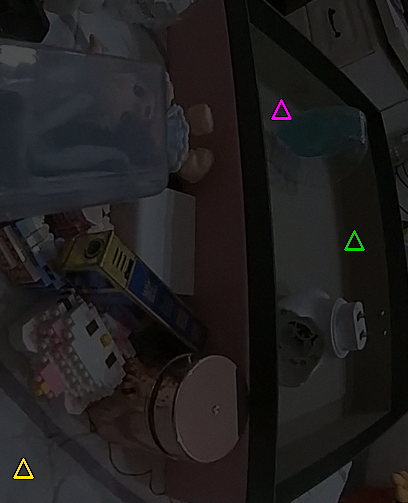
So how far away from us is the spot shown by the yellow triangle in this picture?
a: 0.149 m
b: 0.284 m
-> a
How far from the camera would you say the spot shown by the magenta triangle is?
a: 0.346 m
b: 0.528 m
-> a
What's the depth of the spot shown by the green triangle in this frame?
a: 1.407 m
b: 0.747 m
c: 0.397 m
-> c
